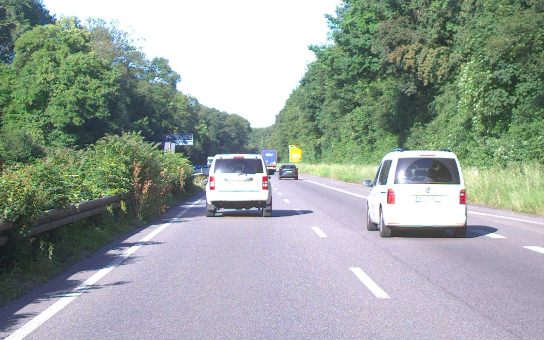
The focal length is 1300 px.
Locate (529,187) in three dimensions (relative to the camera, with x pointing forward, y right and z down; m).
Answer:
(41.03, 8.09, 0.54)

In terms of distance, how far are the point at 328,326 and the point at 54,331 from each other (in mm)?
2539

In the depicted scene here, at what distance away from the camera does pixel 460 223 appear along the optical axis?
25.1 m

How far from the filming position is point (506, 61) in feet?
176

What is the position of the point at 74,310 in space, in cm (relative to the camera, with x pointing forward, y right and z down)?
(1324, -201, 143)

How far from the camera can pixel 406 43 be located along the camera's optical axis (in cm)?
7935

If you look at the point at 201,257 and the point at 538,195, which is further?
the point at 538,195

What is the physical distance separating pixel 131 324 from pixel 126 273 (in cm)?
559

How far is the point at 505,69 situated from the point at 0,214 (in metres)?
39.6

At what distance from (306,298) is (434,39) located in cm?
6672

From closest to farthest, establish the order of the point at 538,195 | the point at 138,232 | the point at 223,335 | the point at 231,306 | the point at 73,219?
the point at 223,335
the point at 231,306
the point at 73,219
the point at 138,232
the point at 538,195

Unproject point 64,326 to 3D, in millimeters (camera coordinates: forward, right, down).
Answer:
(12068, -1926, 1442)

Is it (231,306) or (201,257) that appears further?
(201,257)

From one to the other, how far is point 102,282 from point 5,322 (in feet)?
13.5

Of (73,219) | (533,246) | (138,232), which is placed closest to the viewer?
(73,219)

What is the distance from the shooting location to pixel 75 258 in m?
19.2

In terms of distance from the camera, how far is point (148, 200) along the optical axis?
31.9 metres

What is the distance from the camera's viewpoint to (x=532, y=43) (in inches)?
2077

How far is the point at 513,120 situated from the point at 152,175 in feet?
86.3

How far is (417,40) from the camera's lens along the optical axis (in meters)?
80.0

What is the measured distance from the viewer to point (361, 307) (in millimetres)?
13970

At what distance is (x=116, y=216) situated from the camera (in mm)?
26485

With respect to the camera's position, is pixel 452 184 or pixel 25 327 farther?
pixel 452 184
